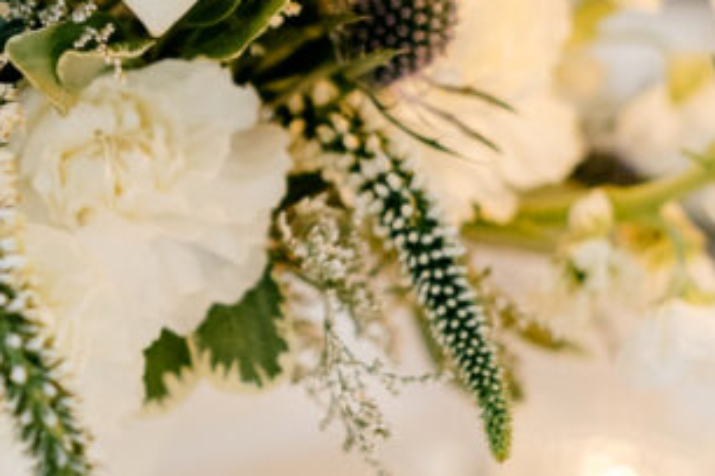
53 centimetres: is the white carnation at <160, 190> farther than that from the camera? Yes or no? yes
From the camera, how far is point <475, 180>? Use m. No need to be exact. That's 0.78 metres.
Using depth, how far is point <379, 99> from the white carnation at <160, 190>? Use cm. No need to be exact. Just about 6 centimetres.
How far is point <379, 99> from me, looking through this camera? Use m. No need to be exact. Roughly 0.74 metres from the viewpoint.
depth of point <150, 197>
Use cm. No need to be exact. Point <150, 197> sits about 72 centimetres away.
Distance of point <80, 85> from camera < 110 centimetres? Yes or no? yes
